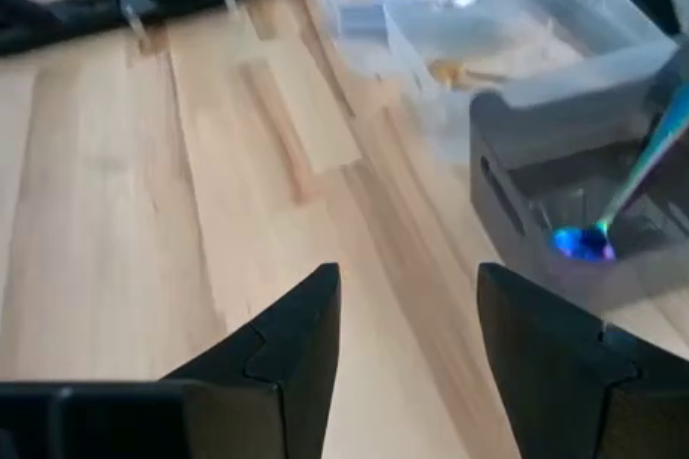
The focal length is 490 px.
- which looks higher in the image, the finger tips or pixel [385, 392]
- The finger tips are higher in the image.
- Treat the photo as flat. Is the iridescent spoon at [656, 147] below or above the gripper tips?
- The iridescent spoon at [656, 147] appears above the gripper tips in the photo.
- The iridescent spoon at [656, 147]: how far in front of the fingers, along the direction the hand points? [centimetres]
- I'd say 23.1 cm.
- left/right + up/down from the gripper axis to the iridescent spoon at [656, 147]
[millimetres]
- You'd move 189 mm to the right and 30 mm down.
